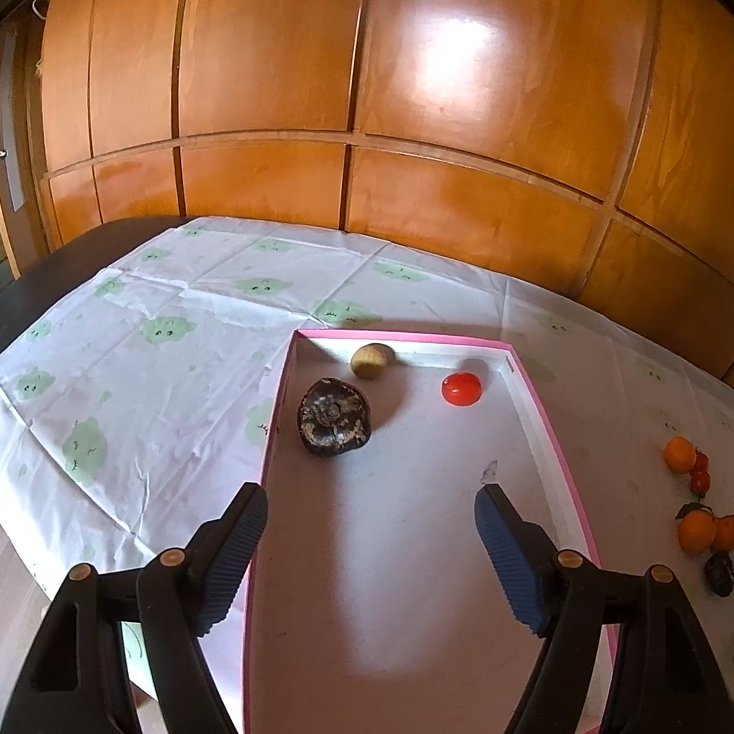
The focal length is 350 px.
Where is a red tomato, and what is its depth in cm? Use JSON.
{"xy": [462, 388], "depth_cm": 25.7}
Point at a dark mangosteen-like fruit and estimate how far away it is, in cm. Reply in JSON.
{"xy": [335, 416], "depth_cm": 21.6}
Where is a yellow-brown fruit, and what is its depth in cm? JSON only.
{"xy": [371, 360], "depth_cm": 27.0}
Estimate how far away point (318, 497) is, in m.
0.204
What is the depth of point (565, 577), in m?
0.064
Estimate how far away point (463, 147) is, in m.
0.380
